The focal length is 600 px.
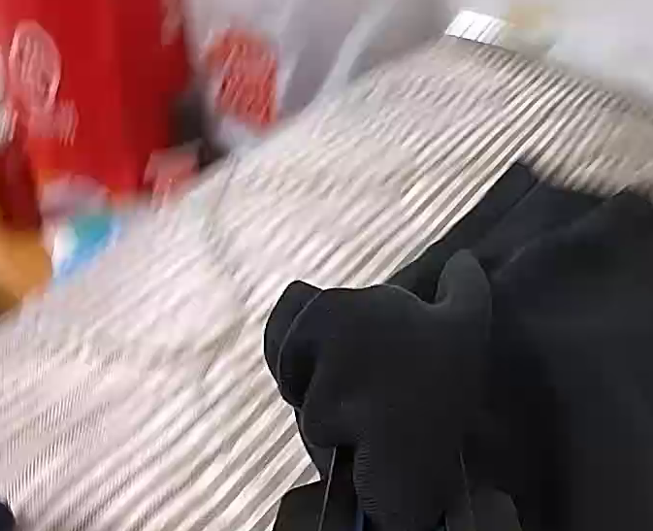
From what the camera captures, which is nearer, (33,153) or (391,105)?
(391,105)

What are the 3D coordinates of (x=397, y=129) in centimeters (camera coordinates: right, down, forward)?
(3.8, -7.5, 32.3)

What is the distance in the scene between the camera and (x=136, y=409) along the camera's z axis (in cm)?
20.5

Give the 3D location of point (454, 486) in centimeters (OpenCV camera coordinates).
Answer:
(2.0, 3.6, 9.1)

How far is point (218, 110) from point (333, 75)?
5.10 inches

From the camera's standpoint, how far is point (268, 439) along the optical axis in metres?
0.195

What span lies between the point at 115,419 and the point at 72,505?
1.42 inches

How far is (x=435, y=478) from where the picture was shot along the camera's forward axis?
0.302ft

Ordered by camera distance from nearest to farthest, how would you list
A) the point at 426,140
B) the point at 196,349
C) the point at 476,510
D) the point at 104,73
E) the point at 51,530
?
the point at 476,510, the point at 51,530, the point at 196,349, the point at 426,140, the point at 104,73

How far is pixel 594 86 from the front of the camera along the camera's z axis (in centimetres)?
36.1

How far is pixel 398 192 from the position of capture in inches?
11.19

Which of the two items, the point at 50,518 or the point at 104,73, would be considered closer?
the point at 50,518

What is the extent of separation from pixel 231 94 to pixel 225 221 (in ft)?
1.078

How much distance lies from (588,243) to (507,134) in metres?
0.095

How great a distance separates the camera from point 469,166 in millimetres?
298

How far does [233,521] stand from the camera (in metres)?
0.174

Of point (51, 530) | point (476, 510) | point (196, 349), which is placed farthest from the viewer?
point (196, 349)

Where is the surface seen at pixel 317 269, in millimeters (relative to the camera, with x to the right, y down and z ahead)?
(-4, 2, 250)

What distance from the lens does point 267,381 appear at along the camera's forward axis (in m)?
0.212

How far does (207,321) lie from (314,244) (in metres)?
0.060

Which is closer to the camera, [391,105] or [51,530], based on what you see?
[51,530]

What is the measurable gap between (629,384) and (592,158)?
154 mm

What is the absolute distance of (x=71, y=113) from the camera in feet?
1.798
